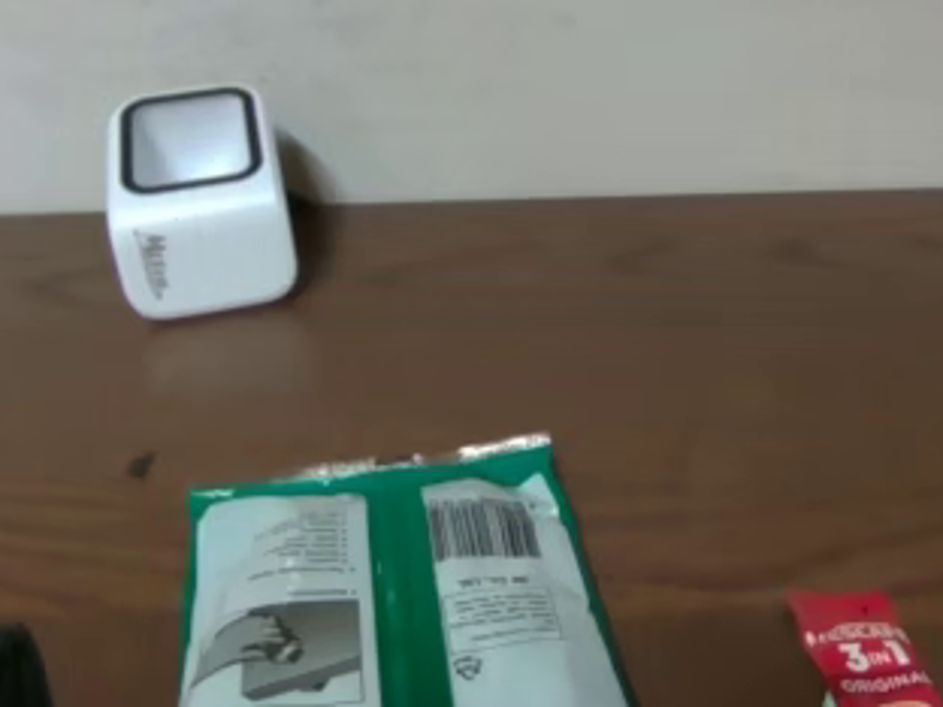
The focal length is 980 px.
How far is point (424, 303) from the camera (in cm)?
51.3
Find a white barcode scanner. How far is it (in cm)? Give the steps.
Location: (197, 191)
Opposite edges: (106, 216), (282, 187)
Apparent size = √((282 - 106)² + (216 - 187)²) = 178 px
Physical size ≈ 8.6 cm
Distance = focal length · physical size / apparent size = 980 · 8.6 / 178 = 47.3 cm
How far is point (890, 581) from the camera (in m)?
0.327
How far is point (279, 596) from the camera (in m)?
0.302
